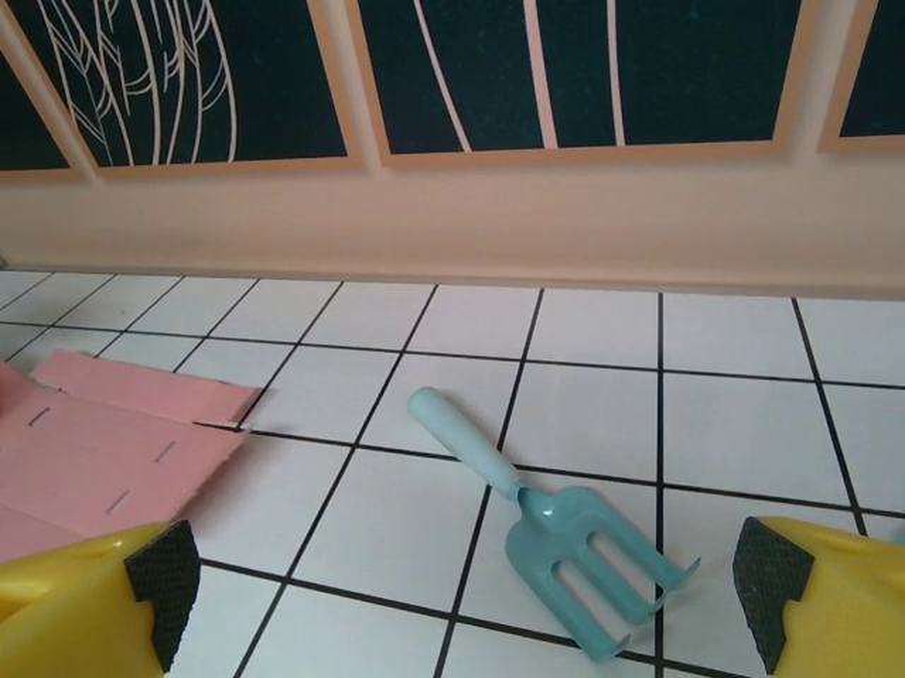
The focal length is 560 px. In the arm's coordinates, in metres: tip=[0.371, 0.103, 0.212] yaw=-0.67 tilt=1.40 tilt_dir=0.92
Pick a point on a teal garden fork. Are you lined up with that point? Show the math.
Teal garden fork: pixel (566, 524)
Where the gripper would land if lowered straight down: below the picture
Error right in the picture ≈ 0.033 m
Error up in the picture ≈ 0.136 m
Picture right, in the arm's axes = (cos(yaw), sin(yaw)) = (cos(-0.67), sin(-0.67)) = (0.784, -0.621)
Picture up, in the arm's axes = (-sin(yaw), cos(yaw)) = (0.621, 0.784)
Move = error right · picture right + error up · picture up = 0.033 · (0.784, -0.621) + 0.136 · (0.621, 0.784) = (0.110, 0.086) m
Goal = tip + move = (0.371, 0.103) + (0.110, 0.086) = (0.481, 0.189) m
Distance to move = √(0.110² + 0.086²) = 0.140 m
Lined up (within 0.02 m)? 0.140 ≥ 0.02, so no
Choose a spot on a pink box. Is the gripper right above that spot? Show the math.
Pink box: pixel (99, 439)
Where the gripper would land if lowered straight down: below the picture
Error right in the picture ≈ -0.309 m
Error up in the picture ≈ 0.250 m
Picture right, in the arm's axes = (cos(yaw), sin(yaw)) = (cos(-0.67), sin(-0.67)) = (0.784, -0.621)
Picture up, in the arm's axes = (-sin(yaw), cos(yaw)) = (0.621, 0.784)
Move = error right · picture right + error up · picture up = -0.309 · (0.784, -0.621) + 0.250 · (0.621, 0.784) = (-0.087, 0.388) m
Goal = tip + move = (0.371, 0.103) + (-0.087, 0.388) = (0.284, 0.491) m
Distance to move = √((-0.087)² + 0.388²) = 0.398 m
Lined up (within 0.02 m)? 0.398 ≥ 0.02, so no
